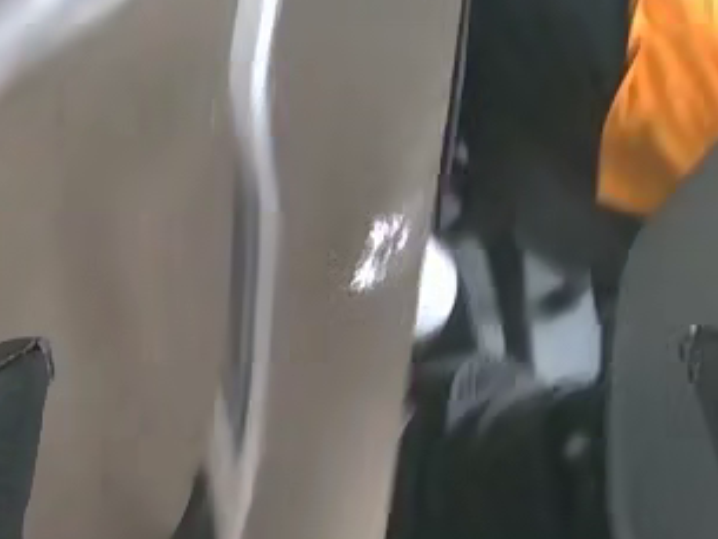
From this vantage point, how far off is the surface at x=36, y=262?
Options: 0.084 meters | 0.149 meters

0.149 meters

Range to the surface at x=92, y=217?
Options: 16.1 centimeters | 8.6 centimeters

16.1 centimeters

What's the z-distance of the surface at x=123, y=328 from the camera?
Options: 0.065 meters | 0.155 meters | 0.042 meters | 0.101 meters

0.155 meters

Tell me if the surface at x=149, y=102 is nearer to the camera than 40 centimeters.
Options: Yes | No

Yes

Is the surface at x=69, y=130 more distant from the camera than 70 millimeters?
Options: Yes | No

Yes

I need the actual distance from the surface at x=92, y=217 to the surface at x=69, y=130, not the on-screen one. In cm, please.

1.7 centimeters

